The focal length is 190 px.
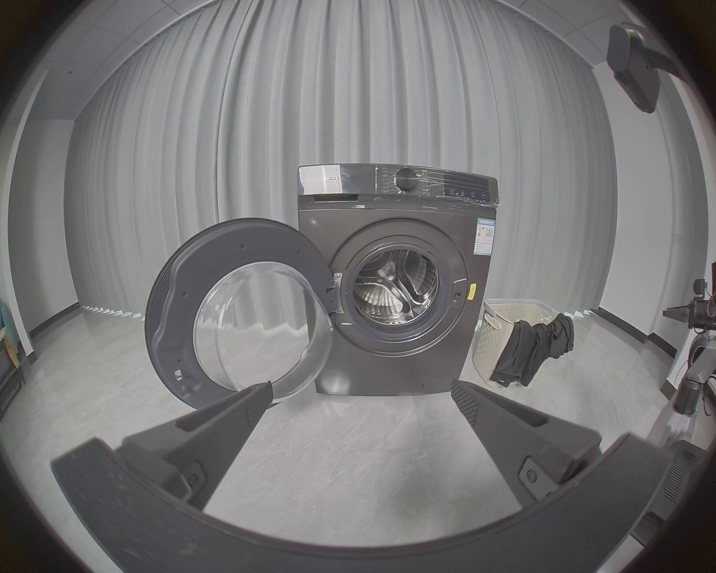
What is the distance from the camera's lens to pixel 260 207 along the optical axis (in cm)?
98.8

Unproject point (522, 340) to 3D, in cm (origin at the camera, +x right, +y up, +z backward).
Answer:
(63.7, -21.0, -59.2)

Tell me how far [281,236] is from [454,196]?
18.09 inches

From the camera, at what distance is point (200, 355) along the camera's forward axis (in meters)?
0.281

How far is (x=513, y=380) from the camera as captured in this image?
2.056ft

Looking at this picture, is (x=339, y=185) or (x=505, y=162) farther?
(x=505, y=162)

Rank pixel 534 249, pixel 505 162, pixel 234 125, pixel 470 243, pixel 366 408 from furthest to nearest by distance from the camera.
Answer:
1. pixel 534 249
2. pixel 505 162
3. pixel 234 125
4. pixel 366 408
5. pixel 470 243

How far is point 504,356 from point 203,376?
96.7 cm

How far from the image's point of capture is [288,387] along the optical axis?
0.412 meters

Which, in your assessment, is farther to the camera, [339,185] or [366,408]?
[366,408]

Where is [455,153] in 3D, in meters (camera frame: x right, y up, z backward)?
(0.554, 0.750, -0.894)

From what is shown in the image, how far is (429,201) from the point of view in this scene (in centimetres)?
48.6

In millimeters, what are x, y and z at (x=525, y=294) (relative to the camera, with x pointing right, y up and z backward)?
(1313, -63, -1212)

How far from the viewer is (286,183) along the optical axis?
946 millimetres

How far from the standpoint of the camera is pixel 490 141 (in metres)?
0.842

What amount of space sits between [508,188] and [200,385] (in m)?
1.638

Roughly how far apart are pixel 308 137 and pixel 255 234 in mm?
878

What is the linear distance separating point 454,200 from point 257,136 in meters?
1.084

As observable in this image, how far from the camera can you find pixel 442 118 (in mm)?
847

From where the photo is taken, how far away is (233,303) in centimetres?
30.0

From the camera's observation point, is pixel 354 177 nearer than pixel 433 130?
Yes

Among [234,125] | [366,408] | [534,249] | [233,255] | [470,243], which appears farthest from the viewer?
[534,249]

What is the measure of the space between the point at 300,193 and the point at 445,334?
25.14 inches
